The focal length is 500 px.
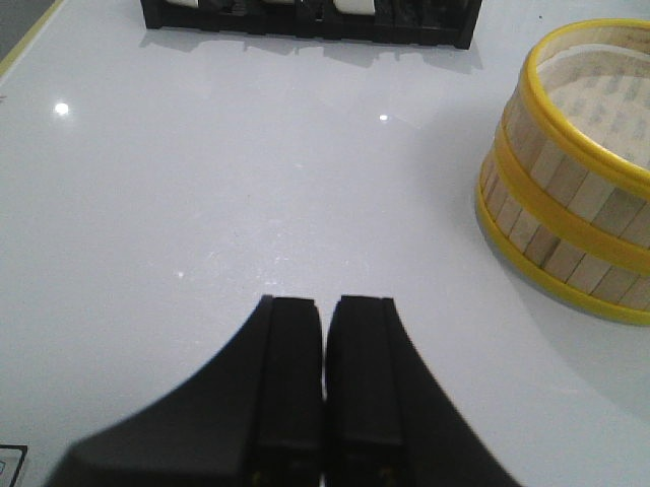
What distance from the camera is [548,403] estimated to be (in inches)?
12.84

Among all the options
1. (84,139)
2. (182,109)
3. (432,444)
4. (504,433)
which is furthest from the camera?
(182,109)

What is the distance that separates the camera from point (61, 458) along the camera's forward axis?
0.950 feet

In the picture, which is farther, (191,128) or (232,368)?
(191,128)

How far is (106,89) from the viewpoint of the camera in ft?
1.75

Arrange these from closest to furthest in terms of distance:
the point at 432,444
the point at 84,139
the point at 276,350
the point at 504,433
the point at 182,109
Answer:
1. the point at 432,444
2. the point at 276,350
3. the point at 504,433
4. the point at 84,139
5. the point at 182,109

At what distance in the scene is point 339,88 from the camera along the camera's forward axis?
0.56 meters

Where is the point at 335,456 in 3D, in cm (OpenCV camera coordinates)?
(0.1, 3.6, 7.7)

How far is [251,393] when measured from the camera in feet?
0.26

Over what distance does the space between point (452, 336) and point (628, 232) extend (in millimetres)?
131

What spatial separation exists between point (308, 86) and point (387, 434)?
516 mm

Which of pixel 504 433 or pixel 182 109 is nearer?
pixel 504 433

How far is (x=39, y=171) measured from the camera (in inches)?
17.51

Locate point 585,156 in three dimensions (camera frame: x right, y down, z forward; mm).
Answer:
(159, -39, 306)

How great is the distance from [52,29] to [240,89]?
262 mm

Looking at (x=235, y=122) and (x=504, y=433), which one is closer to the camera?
(x=504, y=433)

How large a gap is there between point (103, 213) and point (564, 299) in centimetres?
37.2

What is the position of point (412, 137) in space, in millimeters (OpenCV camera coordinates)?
(88, -85, 505)

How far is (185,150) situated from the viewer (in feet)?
1.55

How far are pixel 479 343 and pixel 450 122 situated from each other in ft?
0.85

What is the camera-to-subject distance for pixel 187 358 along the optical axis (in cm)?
33.3

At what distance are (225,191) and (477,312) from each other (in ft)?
0.76

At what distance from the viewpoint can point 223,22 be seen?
61.9cm
